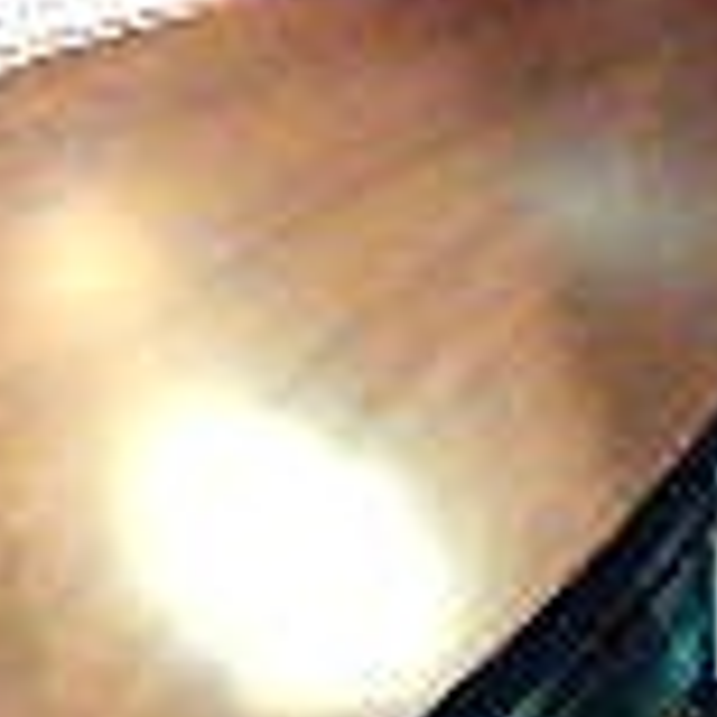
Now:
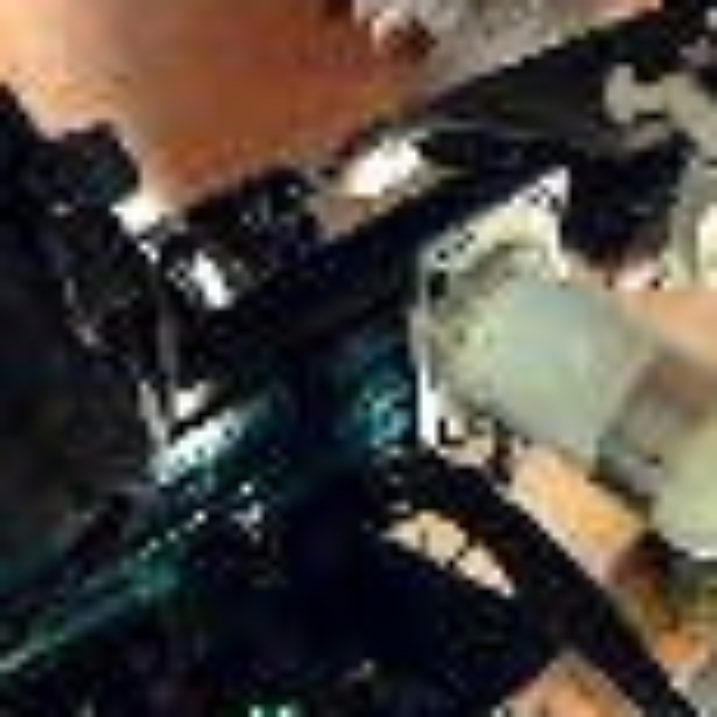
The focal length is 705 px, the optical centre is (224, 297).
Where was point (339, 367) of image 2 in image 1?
[649, 633]
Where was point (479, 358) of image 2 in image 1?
out of view
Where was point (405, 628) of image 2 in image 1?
out of view
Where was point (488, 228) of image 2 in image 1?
out of view
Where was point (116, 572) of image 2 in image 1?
out of view
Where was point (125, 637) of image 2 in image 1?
out of view
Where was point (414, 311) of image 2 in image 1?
out of view
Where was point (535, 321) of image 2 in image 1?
out of view
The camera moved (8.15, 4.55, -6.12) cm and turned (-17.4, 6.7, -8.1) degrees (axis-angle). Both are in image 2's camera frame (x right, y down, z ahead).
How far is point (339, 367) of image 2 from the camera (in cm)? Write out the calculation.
Same point in image 1: (649, 633)
Lens distortion: too large to triangulate
Depth by eye ≈ 39.4 cm
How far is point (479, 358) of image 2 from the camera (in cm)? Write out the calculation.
Same point in image 1: out of view, so can't triangulate
Depth by eye ≈ 40.6 cm
